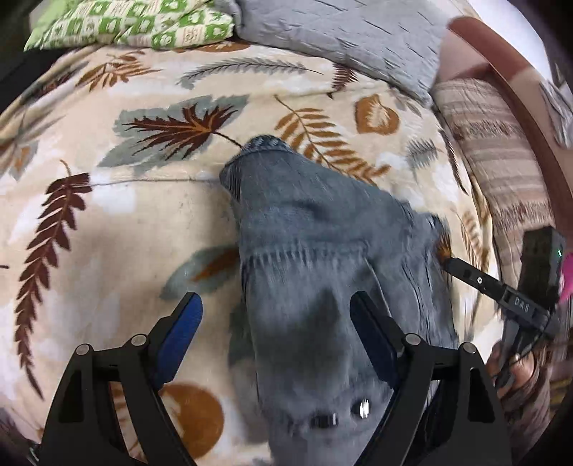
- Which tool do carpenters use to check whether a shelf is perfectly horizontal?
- A spirit level
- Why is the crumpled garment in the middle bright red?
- It isn't red; it's dark grey.
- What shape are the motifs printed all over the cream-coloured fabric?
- They are shaped like leaves, many of them feathery like fern fronds.
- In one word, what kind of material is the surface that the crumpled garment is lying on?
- Fabric
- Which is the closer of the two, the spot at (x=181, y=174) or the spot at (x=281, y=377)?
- The spot at (x=281, y=377).
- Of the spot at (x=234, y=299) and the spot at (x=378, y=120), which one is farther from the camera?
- The spot at (x=378, y=120).
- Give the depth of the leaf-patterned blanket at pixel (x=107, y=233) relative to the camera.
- Roughly 13.8 cm.
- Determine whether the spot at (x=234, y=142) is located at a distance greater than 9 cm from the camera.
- Yes.
